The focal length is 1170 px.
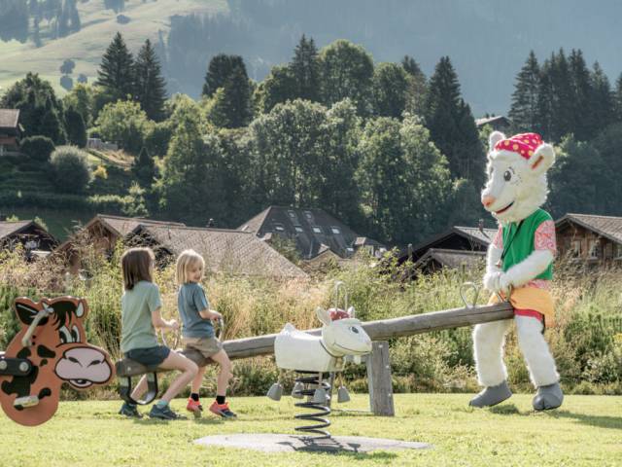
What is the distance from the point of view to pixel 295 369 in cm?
795

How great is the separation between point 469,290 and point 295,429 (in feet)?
25.0

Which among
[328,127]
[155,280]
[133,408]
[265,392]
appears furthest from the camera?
[328,127]

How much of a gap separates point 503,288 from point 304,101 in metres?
69.4

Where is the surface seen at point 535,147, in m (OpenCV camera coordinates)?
(2.12, -0.81, 11.08)

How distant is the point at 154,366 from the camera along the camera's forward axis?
337 inches

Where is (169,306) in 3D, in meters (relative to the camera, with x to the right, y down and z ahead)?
(-1.65, 0.86, 13.68)

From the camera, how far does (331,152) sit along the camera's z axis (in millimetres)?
77750

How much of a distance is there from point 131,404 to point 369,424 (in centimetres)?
191

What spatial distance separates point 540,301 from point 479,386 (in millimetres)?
2932

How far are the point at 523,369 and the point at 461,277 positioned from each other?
2902mm

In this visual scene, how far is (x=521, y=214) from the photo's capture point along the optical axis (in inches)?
432

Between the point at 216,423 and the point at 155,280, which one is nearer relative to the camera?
the point at 216,423

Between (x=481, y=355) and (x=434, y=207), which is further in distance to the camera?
(x=434, y=207)

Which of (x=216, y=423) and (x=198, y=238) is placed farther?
(x=198, y=238)

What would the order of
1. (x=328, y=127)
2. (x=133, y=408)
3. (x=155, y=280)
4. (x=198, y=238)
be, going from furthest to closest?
(x=328, y=127), (x=198, y=238), (x=155, y=280), (x=133, y=408)

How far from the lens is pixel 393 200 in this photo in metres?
78.2

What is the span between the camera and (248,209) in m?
77.9

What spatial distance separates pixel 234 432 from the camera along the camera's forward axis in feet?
28.3

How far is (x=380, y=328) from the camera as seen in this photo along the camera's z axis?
10.7 meters

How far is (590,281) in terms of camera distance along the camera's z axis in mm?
17625

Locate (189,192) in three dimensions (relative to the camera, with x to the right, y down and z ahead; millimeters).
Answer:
(-8305, -2813, 79688)

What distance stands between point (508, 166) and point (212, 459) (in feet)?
16.4
